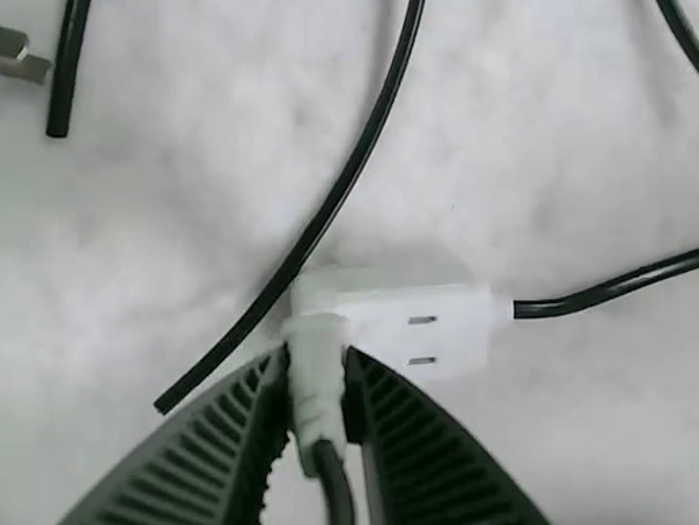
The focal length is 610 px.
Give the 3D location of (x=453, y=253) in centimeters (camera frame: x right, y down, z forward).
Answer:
(2.8, -0.2, 16.8)

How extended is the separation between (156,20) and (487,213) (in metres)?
0.095

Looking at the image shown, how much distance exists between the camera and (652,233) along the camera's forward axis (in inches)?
6.70

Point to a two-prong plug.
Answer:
(310, 343)

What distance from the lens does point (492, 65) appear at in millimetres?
150

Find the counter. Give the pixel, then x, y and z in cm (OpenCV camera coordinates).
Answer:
(107,227), at (-6.3, -0.9, 15.6)

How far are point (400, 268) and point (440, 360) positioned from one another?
2.9 centimetres

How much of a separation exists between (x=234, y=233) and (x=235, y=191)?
0.038 feet

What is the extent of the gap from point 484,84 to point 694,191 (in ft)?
0.213

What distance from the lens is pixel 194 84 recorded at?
0.475ft

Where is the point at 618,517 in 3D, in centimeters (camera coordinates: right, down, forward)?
(8.7, 8.3, 20.6)

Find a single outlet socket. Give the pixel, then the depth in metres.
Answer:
(425, 324), 0.168 metres

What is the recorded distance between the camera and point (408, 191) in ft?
0.525

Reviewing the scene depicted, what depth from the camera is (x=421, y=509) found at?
0.088 meters

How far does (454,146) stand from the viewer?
0.157 meters

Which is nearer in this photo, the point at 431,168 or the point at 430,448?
the point at 430,448

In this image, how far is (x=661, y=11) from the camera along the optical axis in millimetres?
148

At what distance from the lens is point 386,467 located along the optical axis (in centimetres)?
9.7

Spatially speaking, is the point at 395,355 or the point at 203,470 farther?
the point at 395,355
